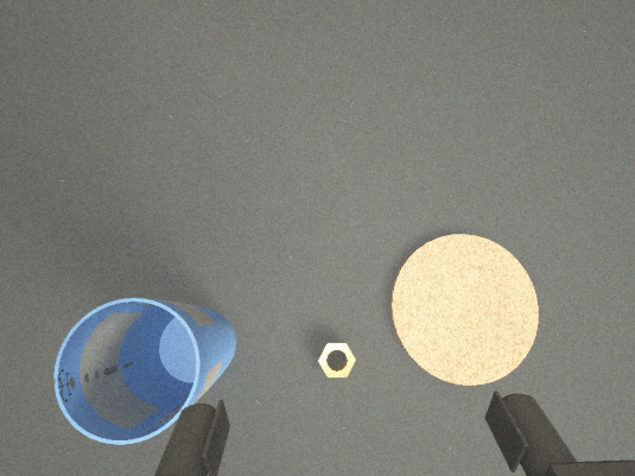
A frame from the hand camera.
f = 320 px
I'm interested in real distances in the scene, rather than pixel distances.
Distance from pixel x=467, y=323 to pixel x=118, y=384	7.6 inches
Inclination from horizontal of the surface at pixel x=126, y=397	87°
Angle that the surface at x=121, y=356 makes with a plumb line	3°
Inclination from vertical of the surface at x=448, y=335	90°
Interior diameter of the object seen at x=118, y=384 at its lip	2.0 inches
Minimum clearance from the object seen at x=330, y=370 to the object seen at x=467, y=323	1.2 inches
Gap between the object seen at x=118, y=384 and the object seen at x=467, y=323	3.8 inches
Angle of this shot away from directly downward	12°
